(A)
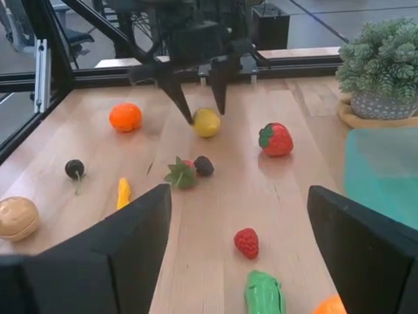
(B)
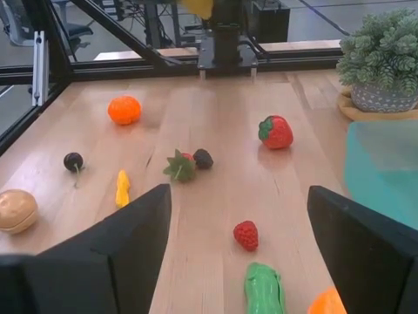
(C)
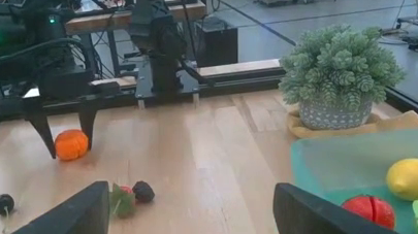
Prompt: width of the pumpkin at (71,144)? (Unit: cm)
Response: About 4.9 cm, judging by the image.

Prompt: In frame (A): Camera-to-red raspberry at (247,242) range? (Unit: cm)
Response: 26.8 cm.

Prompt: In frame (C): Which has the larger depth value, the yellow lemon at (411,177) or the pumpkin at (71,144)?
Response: The more distant is the pumpkin.

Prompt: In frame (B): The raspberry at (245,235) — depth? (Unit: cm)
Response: I'd estimate 26.7 cm.

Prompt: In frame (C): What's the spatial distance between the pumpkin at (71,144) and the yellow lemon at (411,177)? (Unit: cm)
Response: That's roughly 42.6 cm.

